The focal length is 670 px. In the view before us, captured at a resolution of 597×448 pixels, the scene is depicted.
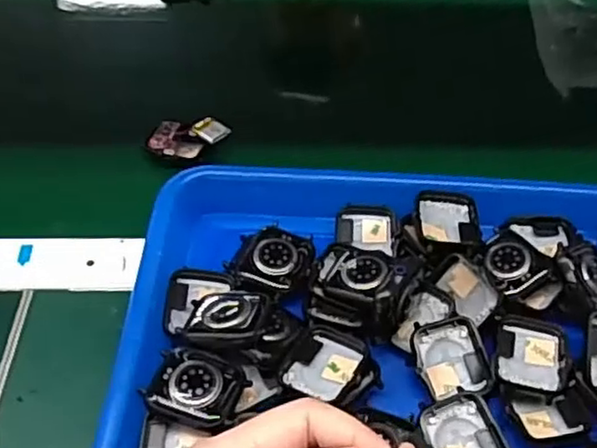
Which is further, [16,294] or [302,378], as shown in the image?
[16,294]

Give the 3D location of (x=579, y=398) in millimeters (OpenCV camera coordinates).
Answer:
(142, 88, 325)

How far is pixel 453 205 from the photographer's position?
39.6cm

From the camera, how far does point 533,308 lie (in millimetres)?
351

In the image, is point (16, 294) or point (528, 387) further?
point (16, 294)

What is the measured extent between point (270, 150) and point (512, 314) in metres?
0.86

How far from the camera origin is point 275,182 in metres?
0.43

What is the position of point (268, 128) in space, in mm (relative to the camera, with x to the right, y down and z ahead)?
(-49, -166, 1169)

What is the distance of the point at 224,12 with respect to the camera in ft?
3.54

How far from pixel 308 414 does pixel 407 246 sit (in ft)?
0.56

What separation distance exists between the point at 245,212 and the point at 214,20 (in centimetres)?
73.0

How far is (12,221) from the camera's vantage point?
2.786 feet

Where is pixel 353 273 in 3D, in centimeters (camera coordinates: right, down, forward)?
(3.0, 2.7, 35.4)

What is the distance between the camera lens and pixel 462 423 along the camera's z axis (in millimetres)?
320

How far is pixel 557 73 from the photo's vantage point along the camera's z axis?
0.85m

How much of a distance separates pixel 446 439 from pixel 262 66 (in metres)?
0.91

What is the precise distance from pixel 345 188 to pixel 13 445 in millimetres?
240

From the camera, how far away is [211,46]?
3.560ft

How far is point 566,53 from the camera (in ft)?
2.69

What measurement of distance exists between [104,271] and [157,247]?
60 mm
